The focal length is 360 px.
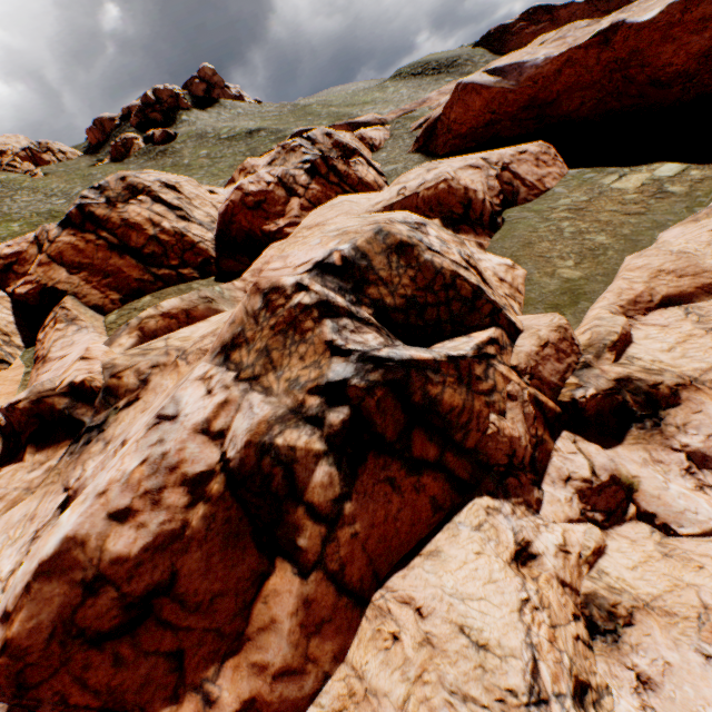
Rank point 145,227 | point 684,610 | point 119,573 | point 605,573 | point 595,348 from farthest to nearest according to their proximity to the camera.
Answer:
point 145,227 → point 595,348 → point 605,573 → point 684,610 → point 119,573

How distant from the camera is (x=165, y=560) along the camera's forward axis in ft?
22.6

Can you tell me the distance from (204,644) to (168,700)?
977mm

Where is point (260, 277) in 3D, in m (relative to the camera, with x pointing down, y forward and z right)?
(-2.30, 10.44, -2.79)

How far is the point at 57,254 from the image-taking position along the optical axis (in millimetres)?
24688

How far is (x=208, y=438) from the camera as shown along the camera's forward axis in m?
7.96

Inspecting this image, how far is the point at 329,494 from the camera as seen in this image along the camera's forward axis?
7.36m

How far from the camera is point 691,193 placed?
20.1m

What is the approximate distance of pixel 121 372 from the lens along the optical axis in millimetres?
14539

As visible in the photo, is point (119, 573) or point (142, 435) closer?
point (119, 573)

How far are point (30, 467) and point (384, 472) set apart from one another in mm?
14860

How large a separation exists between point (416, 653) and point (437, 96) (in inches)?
2460

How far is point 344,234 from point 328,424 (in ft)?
21.5

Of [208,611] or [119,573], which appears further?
[208,611]

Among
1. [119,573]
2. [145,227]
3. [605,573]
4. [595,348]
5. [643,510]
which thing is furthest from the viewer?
[145,227]

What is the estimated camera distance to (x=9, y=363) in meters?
21.6

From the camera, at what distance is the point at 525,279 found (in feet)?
57.4

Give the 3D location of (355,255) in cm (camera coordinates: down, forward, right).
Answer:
(-289, 1022, -2)

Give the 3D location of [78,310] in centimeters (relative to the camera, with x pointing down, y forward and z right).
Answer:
(-294, 2320, -1809)

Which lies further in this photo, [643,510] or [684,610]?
[643,510]

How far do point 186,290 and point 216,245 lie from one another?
175 inches

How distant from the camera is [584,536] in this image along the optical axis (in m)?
8.59

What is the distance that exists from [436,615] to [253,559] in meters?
3.68
